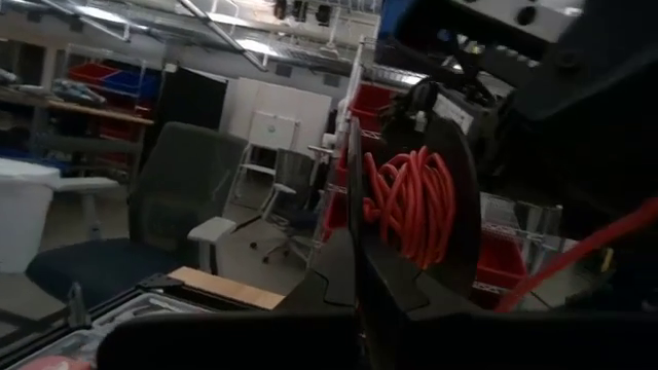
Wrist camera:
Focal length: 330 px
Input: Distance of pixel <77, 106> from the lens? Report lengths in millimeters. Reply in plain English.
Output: The estimated depth of pixel <77, 106> from the camera is 2980 mm.
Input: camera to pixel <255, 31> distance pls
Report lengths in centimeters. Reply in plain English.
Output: From where the picture was taken, pixel <255, 31> is about 452.0 cm away.
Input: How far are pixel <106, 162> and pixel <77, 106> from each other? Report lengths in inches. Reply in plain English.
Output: Pixel <77, 106> lies at a distance from pixel <106, 162> of about 28.9 in.
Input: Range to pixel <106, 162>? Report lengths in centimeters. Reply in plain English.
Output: The z-distance from the camera to pixel <106, 162> is 353.1 cm.
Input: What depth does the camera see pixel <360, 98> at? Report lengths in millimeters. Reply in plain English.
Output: The camera sees pixel <360, 98> at a depth of 1878 mm.
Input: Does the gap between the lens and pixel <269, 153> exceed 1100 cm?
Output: No.
